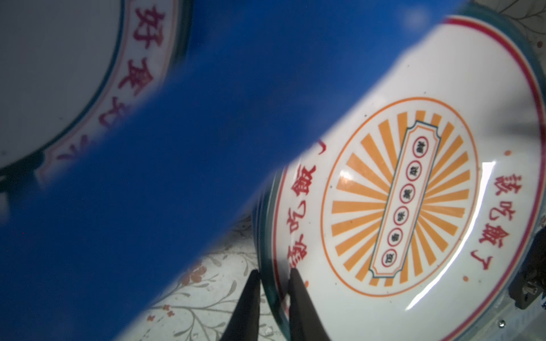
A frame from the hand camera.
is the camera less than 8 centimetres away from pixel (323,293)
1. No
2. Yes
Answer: 1
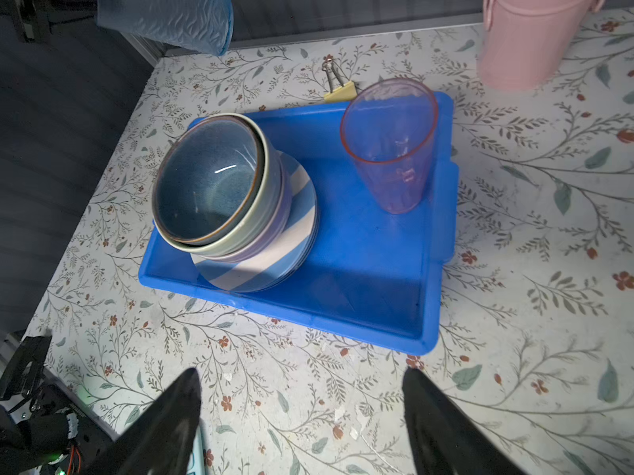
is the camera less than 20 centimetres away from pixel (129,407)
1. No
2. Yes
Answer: 1
